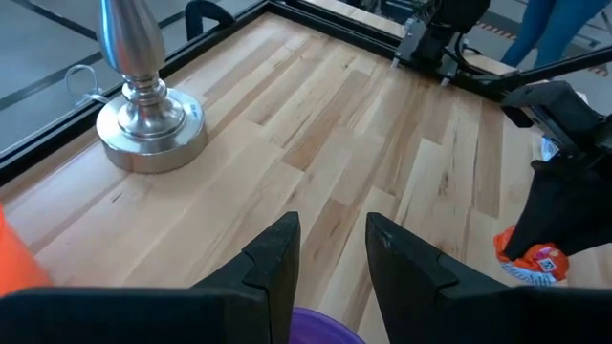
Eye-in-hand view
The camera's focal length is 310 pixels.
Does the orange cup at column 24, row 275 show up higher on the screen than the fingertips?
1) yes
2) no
2) no
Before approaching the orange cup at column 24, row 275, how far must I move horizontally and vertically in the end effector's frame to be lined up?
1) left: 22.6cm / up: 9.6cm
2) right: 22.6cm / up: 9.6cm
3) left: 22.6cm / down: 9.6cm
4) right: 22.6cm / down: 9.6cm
3) left: 22.6cm / down: 9.6cm
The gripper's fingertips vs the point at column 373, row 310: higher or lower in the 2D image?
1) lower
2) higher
2) higher
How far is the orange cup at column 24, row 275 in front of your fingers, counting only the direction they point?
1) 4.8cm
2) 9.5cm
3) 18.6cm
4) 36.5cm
2) 9.5cm
